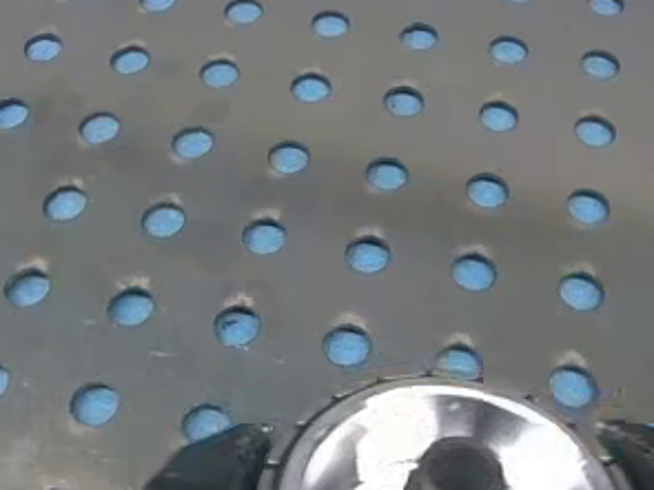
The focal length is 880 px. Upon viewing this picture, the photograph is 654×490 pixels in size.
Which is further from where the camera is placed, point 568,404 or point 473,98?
point 473,98

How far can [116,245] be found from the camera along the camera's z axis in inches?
5.47

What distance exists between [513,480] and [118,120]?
0.318ft

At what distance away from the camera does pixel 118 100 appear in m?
0.157

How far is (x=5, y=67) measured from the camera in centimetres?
16.2

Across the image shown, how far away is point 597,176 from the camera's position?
150 millimetres

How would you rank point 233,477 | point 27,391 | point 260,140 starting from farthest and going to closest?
point 260,140 > point 27,391 > point 233,477

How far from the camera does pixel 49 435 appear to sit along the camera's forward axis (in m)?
0.119

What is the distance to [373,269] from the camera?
138 mm

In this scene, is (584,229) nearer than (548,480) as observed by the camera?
No

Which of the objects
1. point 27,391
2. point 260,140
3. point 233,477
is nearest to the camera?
point 233,477

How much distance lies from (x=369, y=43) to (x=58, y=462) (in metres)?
0.095

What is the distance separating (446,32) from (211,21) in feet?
0.144

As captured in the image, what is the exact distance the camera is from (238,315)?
0.132 metres

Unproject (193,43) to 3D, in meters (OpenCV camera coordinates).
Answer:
(-0.024, -0.037, 0.166)

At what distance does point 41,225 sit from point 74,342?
2.3 cm

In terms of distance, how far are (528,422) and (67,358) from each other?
0.068 m

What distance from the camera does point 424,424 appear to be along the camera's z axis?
3.66 inches

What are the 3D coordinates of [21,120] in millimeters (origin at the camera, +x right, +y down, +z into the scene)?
(-53, -21, 154)

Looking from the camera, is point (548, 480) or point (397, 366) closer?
point (548, 480)

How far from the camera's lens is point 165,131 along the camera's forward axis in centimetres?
15.3

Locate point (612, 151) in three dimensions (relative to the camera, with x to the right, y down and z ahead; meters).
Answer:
(0.049, -0.016, 0.154)

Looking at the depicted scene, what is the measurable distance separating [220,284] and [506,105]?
62 millimetres
